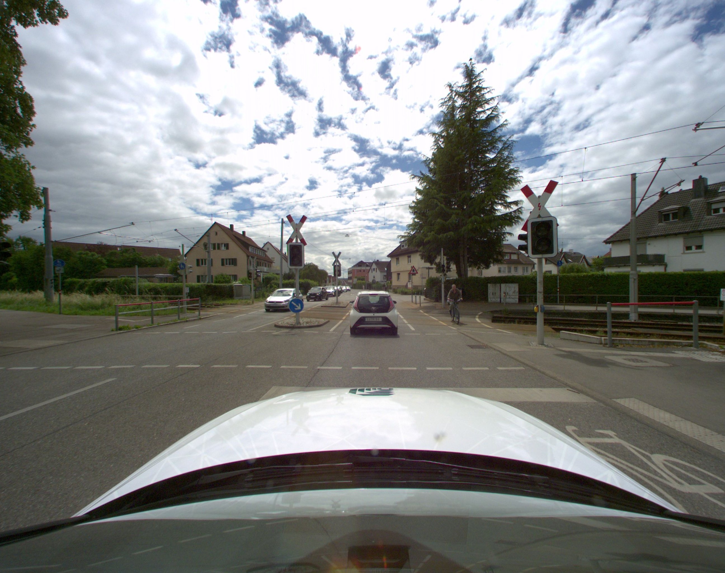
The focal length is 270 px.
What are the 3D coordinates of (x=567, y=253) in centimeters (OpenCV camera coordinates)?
(4789, -728, 6489)

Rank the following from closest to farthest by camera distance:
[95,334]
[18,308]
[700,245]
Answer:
[95,334] → [18,308] → [700,245]

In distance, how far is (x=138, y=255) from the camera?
58430 mm

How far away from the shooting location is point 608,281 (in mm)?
17248

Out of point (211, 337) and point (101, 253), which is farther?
point (101, 253)

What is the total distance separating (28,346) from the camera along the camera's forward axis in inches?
294

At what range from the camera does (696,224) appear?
79.2ft

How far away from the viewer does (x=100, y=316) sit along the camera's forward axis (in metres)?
14.2

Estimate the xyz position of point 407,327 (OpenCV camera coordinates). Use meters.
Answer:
(1.60, 1.66, 10.74)

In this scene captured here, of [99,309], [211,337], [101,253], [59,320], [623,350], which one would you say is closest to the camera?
[623,350]

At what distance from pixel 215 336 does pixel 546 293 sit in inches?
786

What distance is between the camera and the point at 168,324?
475 inches

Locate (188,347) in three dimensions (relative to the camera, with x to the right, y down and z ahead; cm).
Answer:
(-471, 164, 715)

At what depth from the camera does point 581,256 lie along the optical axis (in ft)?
203

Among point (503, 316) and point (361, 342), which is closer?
point (361, 342)

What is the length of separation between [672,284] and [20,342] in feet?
96.5

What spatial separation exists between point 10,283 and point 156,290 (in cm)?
5700

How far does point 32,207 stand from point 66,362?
9.14 meters

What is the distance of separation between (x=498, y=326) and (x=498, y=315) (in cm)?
496

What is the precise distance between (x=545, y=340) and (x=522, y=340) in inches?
21.9

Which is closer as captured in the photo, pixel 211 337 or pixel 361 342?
pixel 361 342

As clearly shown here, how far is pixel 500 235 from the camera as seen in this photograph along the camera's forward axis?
66.2 feet

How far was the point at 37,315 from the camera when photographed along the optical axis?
14.7 meters
